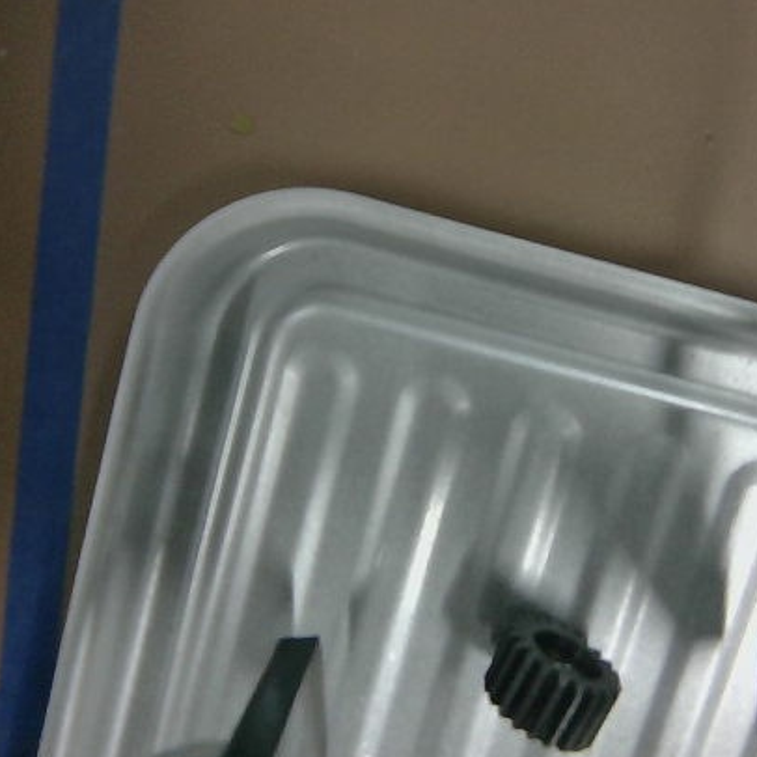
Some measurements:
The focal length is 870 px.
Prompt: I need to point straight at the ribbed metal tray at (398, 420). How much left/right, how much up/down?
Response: Left 2.5 cm, then up 4.7 cm.

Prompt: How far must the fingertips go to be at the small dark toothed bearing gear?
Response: 2.1 cm.

